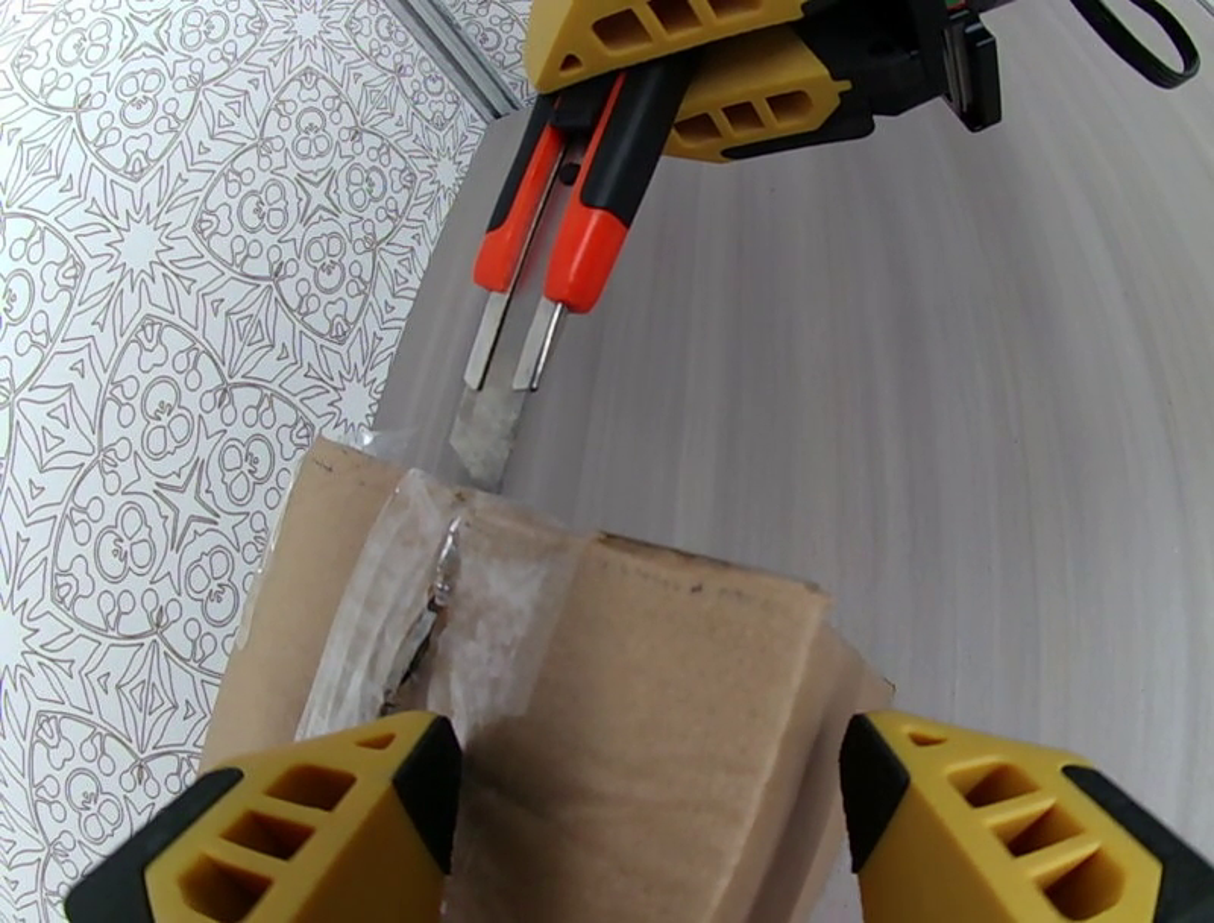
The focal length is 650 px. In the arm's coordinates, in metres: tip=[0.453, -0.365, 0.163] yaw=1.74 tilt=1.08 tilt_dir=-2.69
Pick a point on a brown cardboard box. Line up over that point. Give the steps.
Brown cardboard box: at (659, 784)
Where the gripper would land: (658, 754)
Offset right in the image ≈ 0.005 m
Offset up in the image ≈ -0.004 m
Image right, in the arm's axes = (cos(yaw), sin(yaw)) = (cos(1.74), sin(1.74)) = (-0.168, 0.986)
Image up, in the arm's axes = (-sin(yaw), cos(yaw)) = (-0.986, -0.168)
Move = offset right × image right + offset up × image up = 0.005 × (-0.168, 0.986) + (-0.004) × (-0.986, -0.168) = (0.003, 0.006) m
Goal = tip + move = (0.453, -0.365) + (0.003, 0.006) = (0.456, -0.359) m
Length of the move = √(0.003² + 0.006²) = 0.007 m
Lined up before the move (within 0.02 m)? 0.007 < 0.02, so yes
